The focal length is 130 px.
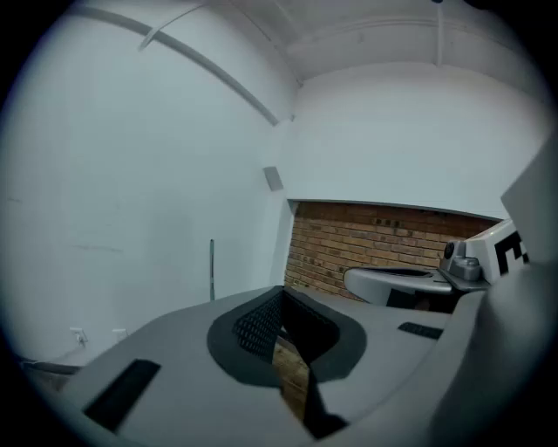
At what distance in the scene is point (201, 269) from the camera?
0.740 m

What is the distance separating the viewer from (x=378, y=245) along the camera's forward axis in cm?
79.9

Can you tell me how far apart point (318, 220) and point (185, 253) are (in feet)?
3.261

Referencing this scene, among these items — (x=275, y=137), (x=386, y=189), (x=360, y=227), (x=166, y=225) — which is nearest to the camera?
(x=166, y=225)

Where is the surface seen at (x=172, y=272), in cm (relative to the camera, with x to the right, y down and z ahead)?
(-60.6, 28.1, 59.4)

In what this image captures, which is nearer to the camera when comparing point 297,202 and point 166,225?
point 166,225

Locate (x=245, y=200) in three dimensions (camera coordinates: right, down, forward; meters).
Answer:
(-0.256, -0.167, 0.952)

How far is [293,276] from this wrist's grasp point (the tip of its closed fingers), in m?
1.135

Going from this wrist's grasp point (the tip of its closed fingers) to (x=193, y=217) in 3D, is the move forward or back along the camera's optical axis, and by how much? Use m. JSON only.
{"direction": "forward", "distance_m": 0.563}

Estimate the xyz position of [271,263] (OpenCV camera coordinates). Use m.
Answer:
(-0.069, 0.335, 1.062)

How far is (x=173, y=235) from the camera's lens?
595 mm

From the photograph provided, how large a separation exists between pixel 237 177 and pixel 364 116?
3.698 ft

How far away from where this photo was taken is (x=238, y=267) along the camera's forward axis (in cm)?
97.5

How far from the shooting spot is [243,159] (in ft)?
2.901

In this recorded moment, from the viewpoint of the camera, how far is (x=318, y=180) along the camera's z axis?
38.05 inches

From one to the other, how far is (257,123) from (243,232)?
890 mm

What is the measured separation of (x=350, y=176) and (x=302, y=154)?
0.471m

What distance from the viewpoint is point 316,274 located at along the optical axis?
3.379 feet

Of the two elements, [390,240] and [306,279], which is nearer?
[390,240]

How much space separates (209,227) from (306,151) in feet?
3.189

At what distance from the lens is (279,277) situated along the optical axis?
3.863 ft

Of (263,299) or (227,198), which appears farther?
(227,198)

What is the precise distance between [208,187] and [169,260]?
0.476 metres

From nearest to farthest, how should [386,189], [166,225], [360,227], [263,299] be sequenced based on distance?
[263,299] → [166,225] → [386,189] → [360,227]

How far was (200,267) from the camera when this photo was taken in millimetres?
732

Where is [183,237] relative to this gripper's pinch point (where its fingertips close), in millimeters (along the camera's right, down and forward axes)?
(-546, 26, 529)

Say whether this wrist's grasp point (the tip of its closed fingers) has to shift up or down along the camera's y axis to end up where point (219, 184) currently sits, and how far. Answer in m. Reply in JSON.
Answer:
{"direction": "up", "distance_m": 0.295}
